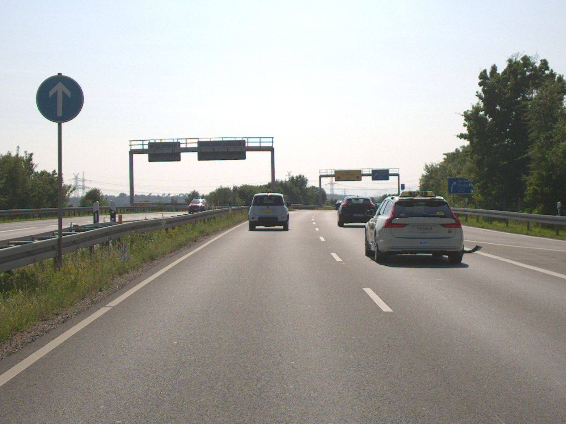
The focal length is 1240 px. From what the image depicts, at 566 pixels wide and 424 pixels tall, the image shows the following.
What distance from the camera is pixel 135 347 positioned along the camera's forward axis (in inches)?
469

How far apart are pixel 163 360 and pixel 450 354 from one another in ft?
8.81

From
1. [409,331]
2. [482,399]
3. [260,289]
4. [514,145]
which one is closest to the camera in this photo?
[482,399]

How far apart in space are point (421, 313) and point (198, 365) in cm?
522

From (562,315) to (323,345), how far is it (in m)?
4.33

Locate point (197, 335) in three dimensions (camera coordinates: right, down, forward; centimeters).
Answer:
(-88, 127, 1282)

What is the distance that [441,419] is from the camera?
27.1 feet

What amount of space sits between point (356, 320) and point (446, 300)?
3.04 m

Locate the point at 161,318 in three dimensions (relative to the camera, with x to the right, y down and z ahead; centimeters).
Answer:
(-143, 125, 1457)

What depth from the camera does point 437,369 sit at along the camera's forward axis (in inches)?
417

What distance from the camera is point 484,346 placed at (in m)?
12.3

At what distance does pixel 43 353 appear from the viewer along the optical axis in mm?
11317

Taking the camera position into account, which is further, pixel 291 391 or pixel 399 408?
pixel 291 391

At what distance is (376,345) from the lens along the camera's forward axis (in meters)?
12.3

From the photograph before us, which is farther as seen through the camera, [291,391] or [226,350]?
[226,350]

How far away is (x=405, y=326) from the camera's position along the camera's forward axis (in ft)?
46.1

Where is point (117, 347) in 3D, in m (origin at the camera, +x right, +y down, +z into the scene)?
(-1.59, 1.29, 11.91)

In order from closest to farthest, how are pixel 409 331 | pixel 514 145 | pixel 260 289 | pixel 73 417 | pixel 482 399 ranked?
pixel 73 417, pixel 482 399, pixel 409 331, pixel 260 289, pixel 514 145

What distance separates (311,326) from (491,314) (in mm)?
2767

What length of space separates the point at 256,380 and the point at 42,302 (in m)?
5.64

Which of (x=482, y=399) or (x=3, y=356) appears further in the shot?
(x=3, y=356)

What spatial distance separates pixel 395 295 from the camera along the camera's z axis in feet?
59.2

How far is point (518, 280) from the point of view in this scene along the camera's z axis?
21.3 metres
